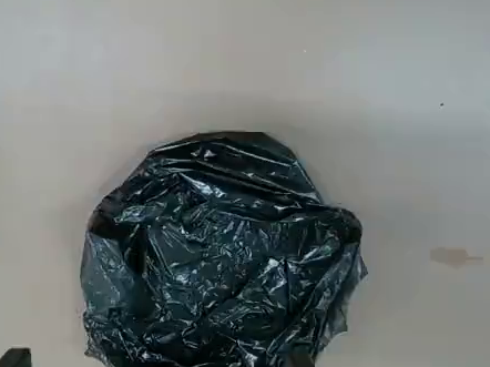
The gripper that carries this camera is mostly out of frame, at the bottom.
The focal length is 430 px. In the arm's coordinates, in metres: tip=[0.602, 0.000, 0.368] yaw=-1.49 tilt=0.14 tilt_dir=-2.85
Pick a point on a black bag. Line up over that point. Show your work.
Black bag: at (220, 266)
Spot straight below the gripper: (172, 184)
Offset right in the picture ≈ 0.058 m
Offset up in the picture ≈ -0.109 m
Picture right, in the arm's axes = (cos(yaw), sin(yaw)) = (cos(-1.49), sin(-1.49)) = (0.081, -0.997)
Picture up, in the arm's axes = (-sin(yaw), cos(yaw)) = (0.997, 0.081)
Move = offset right × picture right + offset up × picture up = 0.058 × (0.081, -0.997) + (-0.109) × (0.997, 0.081) = (-0.104, -0.067) m
Goal = tip + move = (0.602, 0.000) + (-0.104, -0.067) = (0.498, -0.067) m
Length of the move = √((-0.104)² + (-0.067)²) = 0.124 m
Lined up already (within 0.02 m)? 0.124 ≥ 0.02, so no
